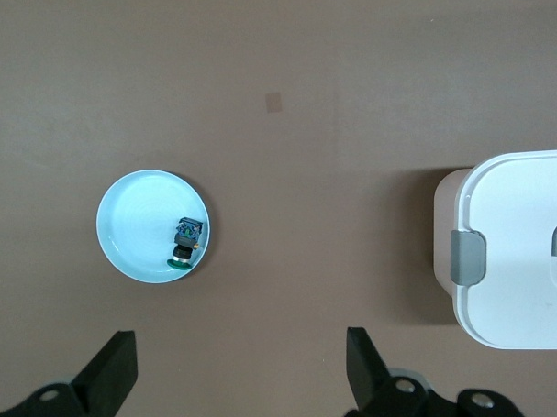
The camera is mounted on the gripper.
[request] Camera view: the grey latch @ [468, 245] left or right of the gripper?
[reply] right
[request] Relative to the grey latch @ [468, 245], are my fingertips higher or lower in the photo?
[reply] lower
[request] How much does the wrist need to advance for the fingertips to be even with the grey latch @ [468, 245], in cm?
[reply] 24.7
